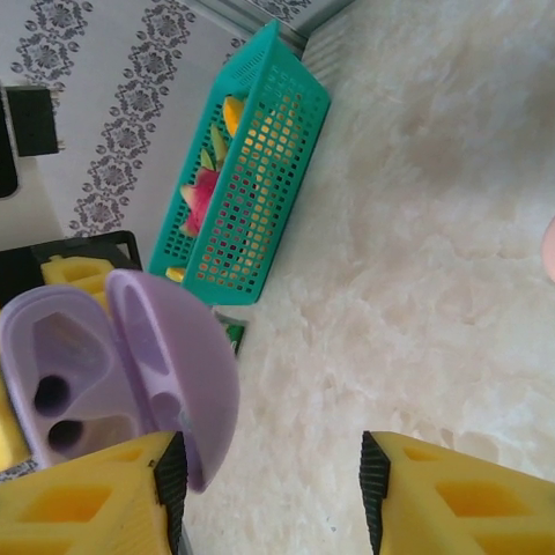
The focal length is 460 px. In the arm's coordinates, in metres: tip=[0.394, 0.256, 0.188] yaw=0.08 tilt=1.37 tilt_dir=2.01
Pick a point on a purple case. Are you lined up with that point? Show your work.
Purple case: pixel (95, 382)
Going straight down, the gripper lands at: (275, 454)
Error right in the image ≈ -0.010 m
Error up in the image ≈ 0.011 m
Image right, in the arm's axes = (cos(yaw), sin(yaw)) = (cos(0.08), sin(0.08)) = (0.997, 0.080)
Image up, in the arm's axes = (-sin(yaw), cos(yaw)) = (-0.080, 0.997)
Move = error right * image right + error up * image up = -0.010 * (0.997, 0.080) + 0.011 * (-0.080, 0.997) = (-0.011, 0.010) m
New position = tip + move = (0.394, 0.256) + (-0.011, 0.010) = (0.383, 0.266) m
Distance to move = sqrt((-0.011)^2 + 0.010^2) = 0.015 m
Lined up (within 0.02 m)? 0.015 < 0.02, so yes
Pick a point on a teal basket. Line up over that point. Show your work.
Teal basket: pixel (227, 260)
Going straight down, the gripper lands at: (275, 454)
Error right in the image ≈ -0.274 m
Error up in the image ≈ 0.328 m
Image right, in the arm's axes = (cos(yaw), sin(yaw)) = (cos(0.08), sin(0.08)) = (0.997, 0.080)
Image up, in the arm's axes = (-sin(yaw), cos(yaw)) = (-0.080, 0.997)
Move = error right * image right + error up * image up = -0.274 * (0.997, 0.080) + 0.328 * (-0.080, 0.997) = (-0.299, 0.305) m
New position = tip + move = (0.394, 0.256) + (-0.299, 0.305) = (0.095, 0.561) m
Distance to move = sqrt((-0.299)^2 + 0.305^2) = 0.427 m
Already lined up (within 0.02 m)? 0.427 >= 0.02, so no
